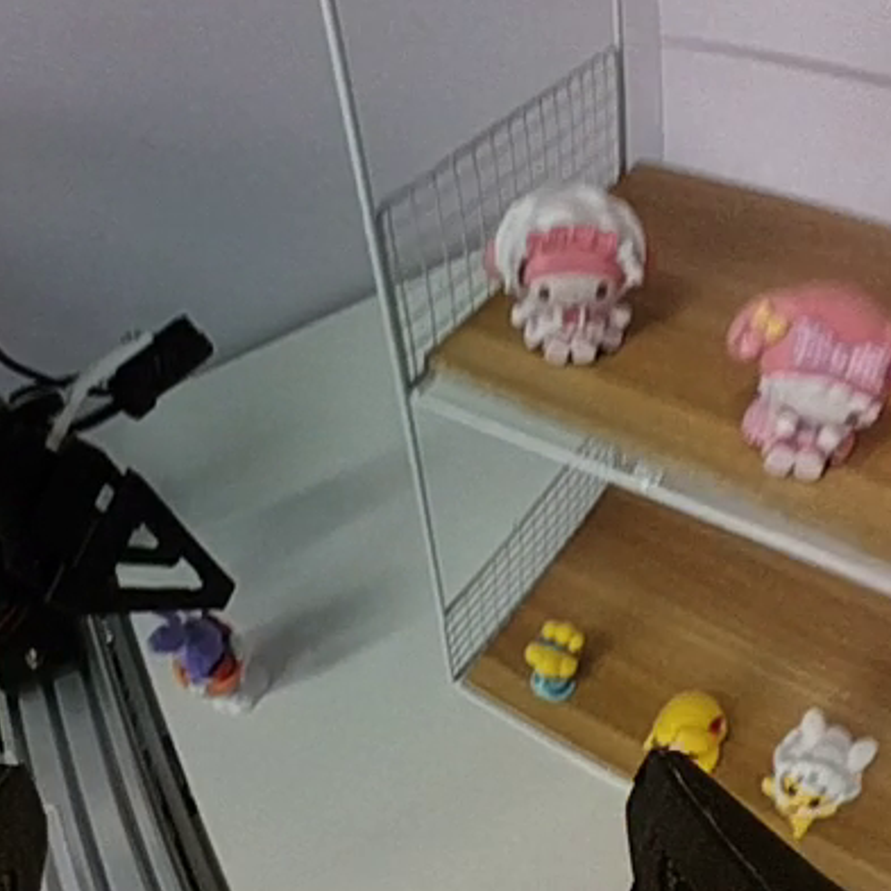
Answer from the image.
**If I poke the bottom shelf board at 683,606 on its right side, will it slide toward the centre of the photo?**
yes

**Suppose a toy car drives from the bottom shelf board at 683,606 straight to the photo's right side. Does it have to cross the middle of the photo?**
no

